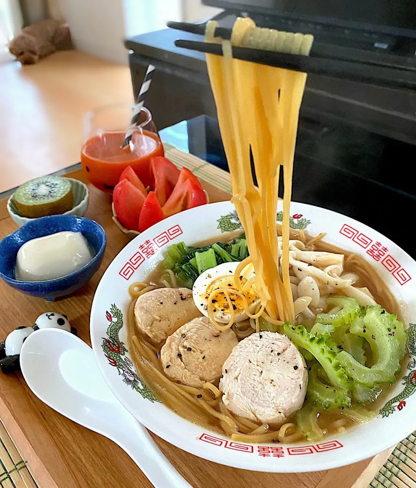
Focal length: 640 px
what's the real distance the surface at (404,291) to the ceramic dish with tomato located at (155,194)
[millimeters]
Approximately 282 millimeters
Report the depth value at the surface at (285,341). [millimeters]
Approximately 525 millimeters
Order the ceramic dish with tomato and the surface at (404,291) by distance to the camera: which is closest?
The surface at (404,291)
Along the viewing direction, how far away is the striped paper straw, in millimeters?
Approximately 739 millimeters
